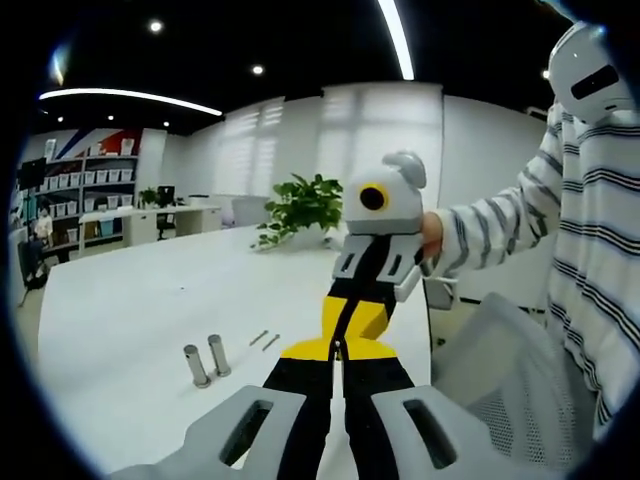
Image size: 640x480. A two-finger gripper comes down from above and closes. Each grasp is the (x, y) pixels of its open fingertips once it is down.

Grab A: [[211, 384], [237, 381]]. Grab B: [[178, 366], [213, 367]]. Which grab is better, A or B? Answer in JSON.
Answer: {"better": "B", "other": "misses"}

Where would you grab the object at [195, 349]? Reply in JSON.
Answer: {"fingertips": [[182, 368], [209, 362]]}

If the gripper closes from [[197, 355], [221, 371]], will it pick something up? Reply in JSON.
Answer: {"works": false, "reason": "slips"}

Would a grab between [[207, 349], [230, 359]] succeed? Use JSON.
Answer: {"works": true}

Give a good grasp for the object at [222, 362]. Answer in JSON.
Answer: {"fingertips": [[204, 356], [232, 352]]}

